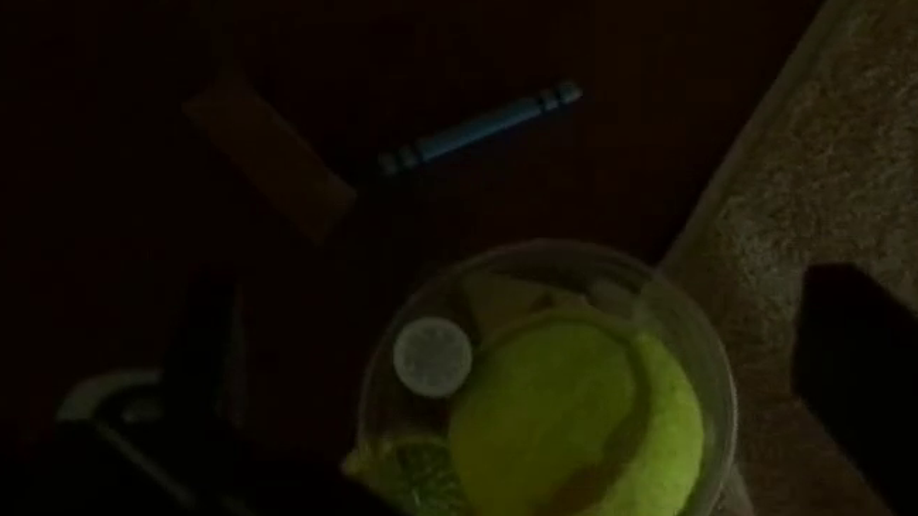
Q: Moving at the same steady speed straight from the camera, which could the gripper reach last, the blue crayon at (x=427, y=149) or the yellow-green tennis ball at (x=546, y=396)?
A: the blue crayon
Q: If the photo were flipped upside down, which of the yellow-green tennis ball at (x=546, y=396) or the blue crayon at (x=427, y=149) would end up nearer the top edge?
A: the yellow-green tennis ball
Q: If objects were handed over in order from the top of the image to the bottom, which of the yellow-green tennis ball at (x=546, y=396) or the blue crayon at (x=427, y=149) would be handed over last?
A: the yellow-green tennis ball
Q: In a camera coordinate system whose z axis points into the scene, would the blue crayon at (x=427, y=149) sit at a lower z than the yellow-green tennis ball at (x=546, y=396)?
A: no
